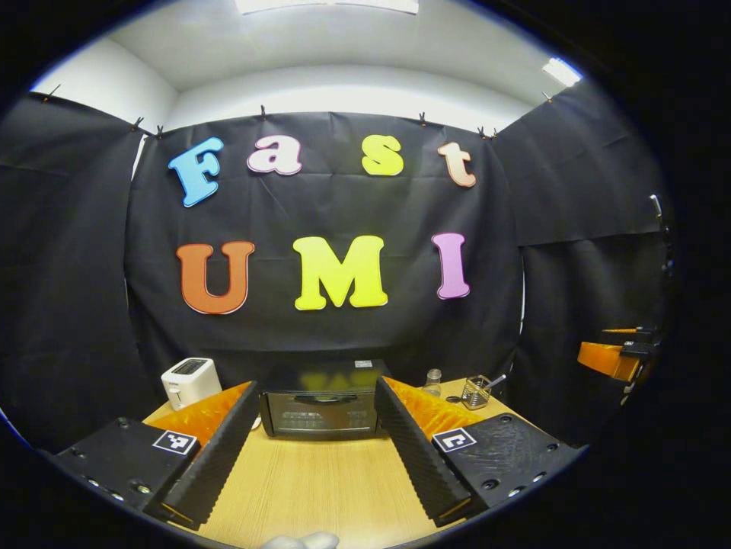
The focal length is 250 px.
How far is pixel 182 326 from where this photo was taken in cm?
66.3

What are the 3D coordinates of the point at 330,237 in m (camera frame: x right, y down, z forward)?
(-0.122, -0.151, 0.856)

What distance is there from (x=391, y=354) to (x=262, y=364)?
18.83 inches

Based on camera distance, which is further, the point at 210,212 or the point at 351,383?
the point at 210,212

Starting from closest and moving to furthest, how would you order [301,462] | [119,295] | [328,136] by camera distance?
1. [301,462]
2. [119,295]
3. [328,136]

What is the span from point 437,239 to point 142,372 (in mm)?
1300

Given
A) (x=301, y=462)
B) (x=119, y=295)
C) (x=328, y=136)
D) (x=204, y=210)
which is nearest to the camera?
(x=301, y=462)

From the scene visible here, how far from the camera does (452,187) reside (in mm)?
970

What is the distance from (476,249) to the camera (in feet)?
3.222

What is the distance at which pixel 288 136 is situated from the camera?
0.826 metres

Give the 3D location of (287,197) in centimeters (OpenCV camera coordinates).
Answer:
(-27.7, -32.4, 82.1)

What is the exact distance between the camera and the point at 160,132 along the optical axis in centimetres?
64.1

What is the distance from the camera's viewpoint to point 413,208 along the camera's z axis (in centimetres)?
92.5

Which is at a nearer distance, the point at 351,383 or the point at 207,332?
the point at 351,383

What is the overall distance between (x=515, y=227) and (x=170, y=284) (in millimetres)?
1499

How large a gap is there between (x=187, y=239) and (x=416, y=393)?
908 mm

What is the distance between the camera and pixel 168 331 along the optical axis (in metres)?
0.632

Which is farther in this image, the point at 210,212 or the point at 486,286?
the point at 486,286

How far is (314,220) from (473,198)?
714 millimetres

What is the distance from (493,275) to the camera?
39.11 inches

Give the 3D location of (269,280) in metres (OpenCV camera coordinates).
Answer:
(-0.330, 0.025, 0.789)

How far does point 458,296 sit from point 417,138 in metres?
0.823

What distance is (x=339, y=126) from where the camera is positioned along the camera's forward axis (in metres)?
0.880
